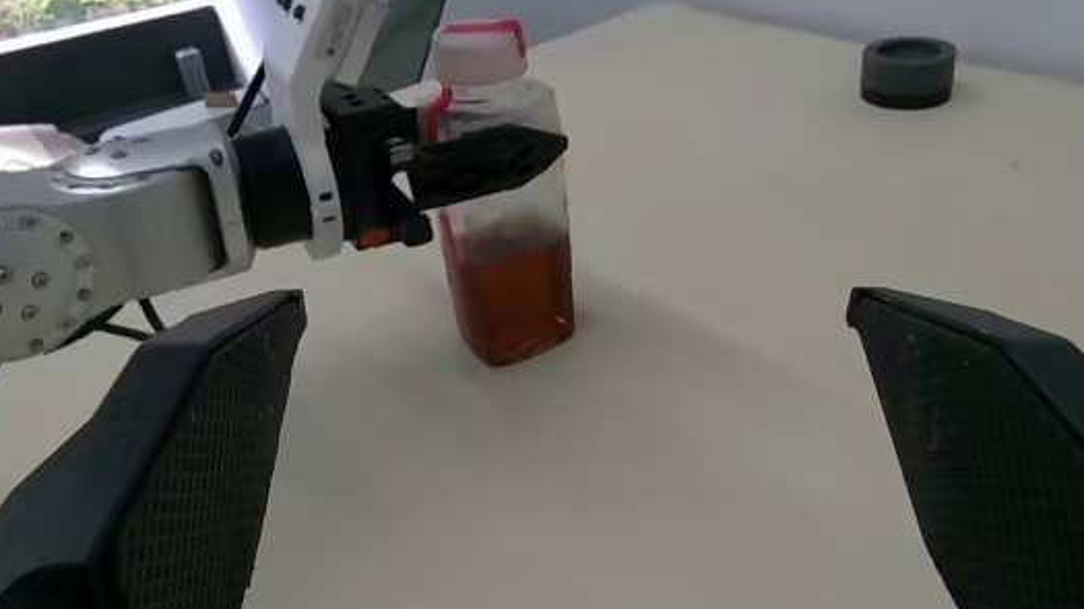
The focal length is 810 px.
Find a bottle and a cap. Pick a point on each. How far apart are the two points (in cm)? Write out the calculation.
Bottle: pixel (502, 240), depth ~ 36.4 cm
Cap: pixel (480, 52), depth ~ 34.1 cm
Gap in the image plane ~ 8.0 cm
Depth gap = 36.4 - 34.1 = 2.3 cm
Total distance = sqrt(gap in the image plane**2 + depth gap**2) = sqrt(8.0**2 + 2.3**2) = 8.3 cm
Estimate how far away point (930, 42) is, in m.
0.60
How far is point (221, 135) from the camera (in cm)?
31.4
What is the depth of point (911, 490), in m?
0.09
